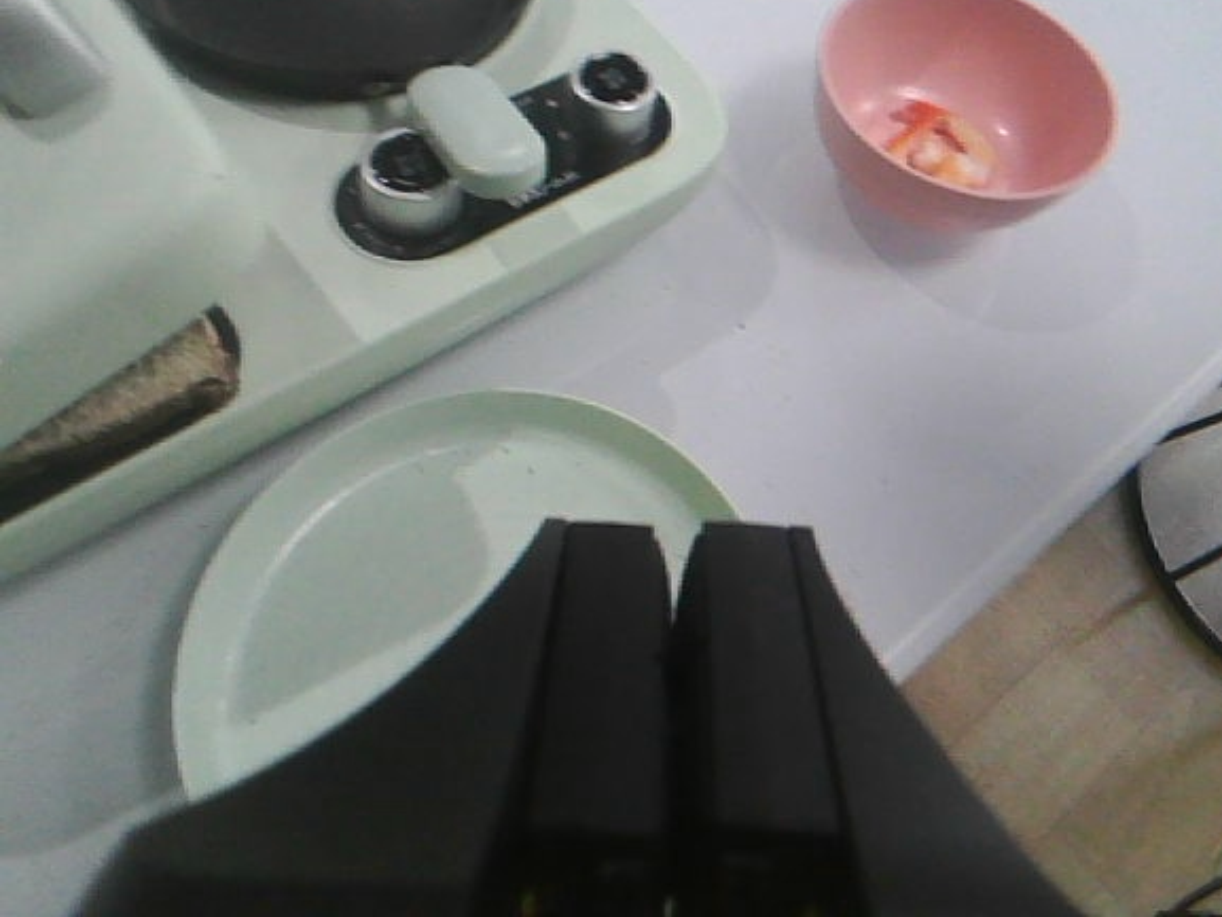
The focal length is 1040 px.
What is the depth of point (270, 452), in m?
0.37
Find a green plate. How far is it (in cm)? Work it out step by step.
Location: (378, 541)
Edge pixels: (179, 655), (660, 438)
Size in the image = sqrt((660 - 179)**2 + (655 - 438)**2) = 528 px
True size ~ 16.6 cm
Distance from the camera = focal length * true size / size in the image = 1040 * 16.6 / 528 = 32.7 cm
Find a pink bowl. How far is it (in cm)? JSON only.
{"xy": [954, 43], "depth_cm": 50.0}
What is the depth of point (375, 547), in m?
0.35
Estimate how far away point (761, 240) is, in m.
0.46
